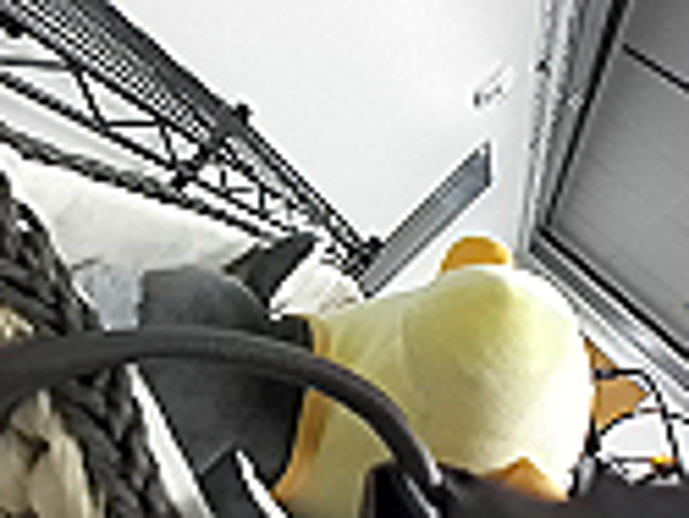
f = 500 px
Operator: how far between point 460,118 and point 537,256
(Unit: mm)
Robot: Around 3296 mm, point to point.
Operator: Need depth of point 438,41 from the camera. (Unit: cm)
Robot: Roughly 112.3 cm from the viewpoint.
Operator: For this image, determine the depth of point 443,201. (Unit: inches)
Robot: The depth is 82.5 in.
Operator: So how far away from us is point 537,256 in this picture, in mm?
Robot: About 4499 mm from the camera.
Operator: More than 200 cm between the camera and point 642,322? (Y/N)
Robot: Y
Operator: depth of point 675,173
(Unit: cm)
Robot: 241.1 cm or so.
